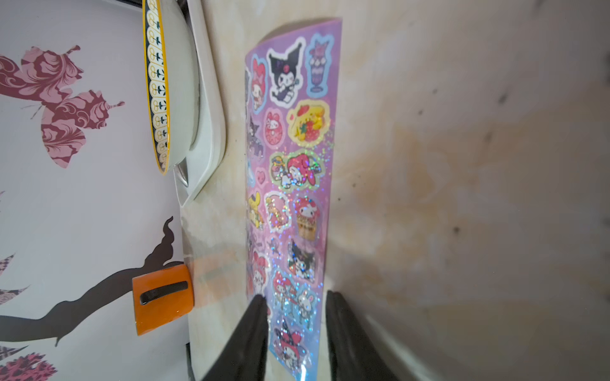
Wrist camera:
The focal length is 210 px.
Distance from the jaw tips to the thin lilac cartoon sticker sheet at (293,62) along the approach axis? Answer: 4.6 centimeters
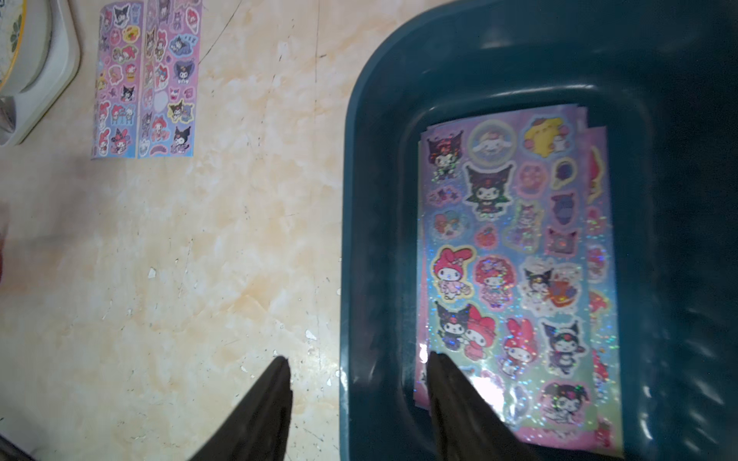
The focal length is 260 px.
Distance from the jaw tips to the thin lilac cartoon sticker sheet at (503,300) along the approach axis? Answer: 5.4 centimeters
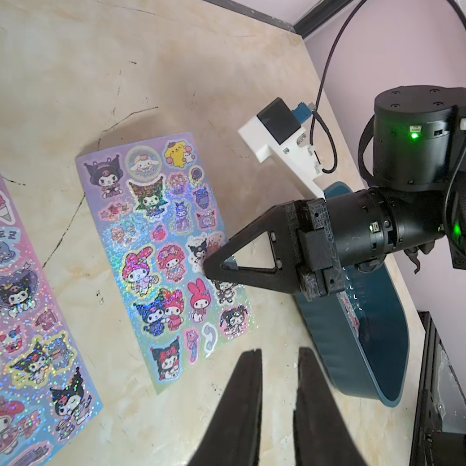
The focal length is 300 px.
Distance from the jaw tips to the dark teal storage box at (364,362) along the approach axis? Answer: 14.9 centimeters
